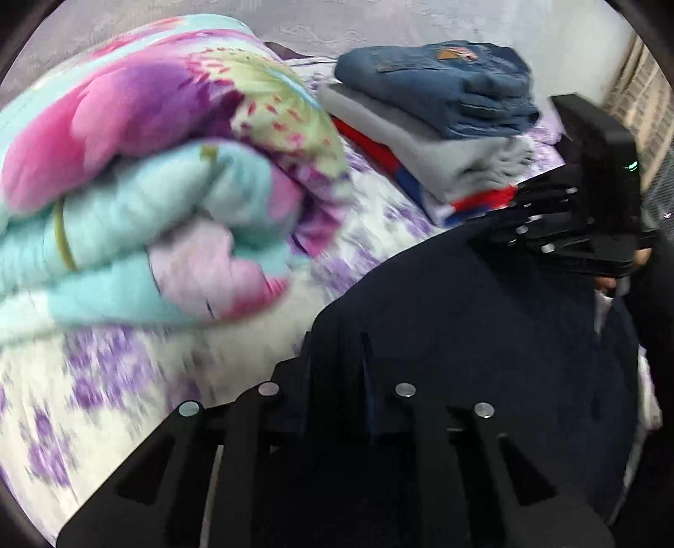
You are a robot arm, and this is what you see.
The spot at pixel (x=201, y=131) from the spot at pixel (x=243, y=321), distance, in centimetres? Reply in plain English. The distance separating the spot at pixel (x=201, y=131) and the spot at pixel (x=243, y=321) is roughly 8.9 cm.
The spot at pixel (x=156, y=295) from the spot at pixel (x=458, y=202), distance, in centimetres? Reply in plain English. The distance separating the spot at pixel (x=156, y=295) and the spot at pixel (x=458, y=202) is roughly 24.9 cm.
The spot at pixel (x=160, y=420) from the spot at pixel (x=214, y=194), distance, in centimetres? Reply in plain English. The distance separating the spot at pixel (x=160, y=420) and the spot at pixel (x=214, y=194) is roughly 10.2 cm.
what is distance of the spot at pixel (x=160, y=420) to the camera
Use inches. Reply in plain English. The spot at pixel (x=160, y=420) appears at a camera distance of 3.4 in.
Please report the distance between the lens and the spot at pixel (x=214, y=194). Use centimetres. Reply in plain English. The distance from the camera to the spot at pixel (x=214, y=194) is 8.7 cm.
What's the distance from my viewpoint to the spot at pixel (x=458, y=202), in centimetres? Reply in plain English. Seen from the camera, the spot at pixel (x=458, y=202) lies at a depth of 22.3 cm.
